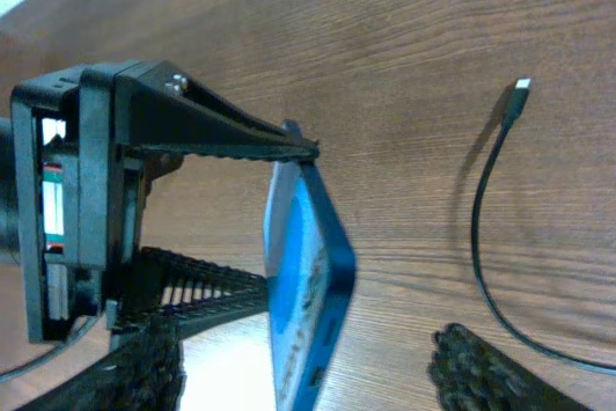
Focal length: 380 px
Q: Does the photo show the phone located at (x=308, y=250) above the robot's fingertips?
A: yes
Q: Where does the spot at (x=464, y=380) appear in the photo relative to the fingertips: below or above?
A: below
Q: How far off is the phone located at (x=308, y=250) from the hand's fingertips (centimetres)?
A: 3.4
